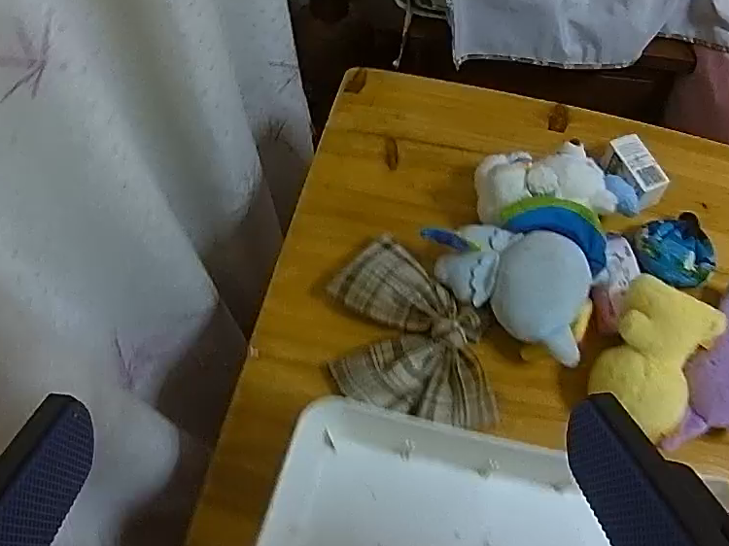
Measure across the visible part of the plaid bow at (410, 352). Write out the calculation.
True span ≈ 16.8 cm
Endpoints: (329, 283), (492, 423)
Apparent span = √((492 - 329)² + (423 - 283)²) = 215 px
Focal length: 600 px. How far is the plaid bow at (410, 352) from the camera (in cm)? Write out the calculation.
Depth = focal length × true span / apparent span = 600 × 16.8 / 215 = 46.9 cm
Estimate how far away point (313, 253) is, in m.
0.498
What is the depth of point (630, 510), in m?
0.085
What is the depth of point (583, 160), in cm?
48.4
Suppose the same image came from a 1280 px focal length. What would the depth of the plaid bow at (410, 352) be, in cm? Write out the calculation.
Depth = focal length × true span / apparent span = 1280 × 16.8 / 215 = 100.0 cm
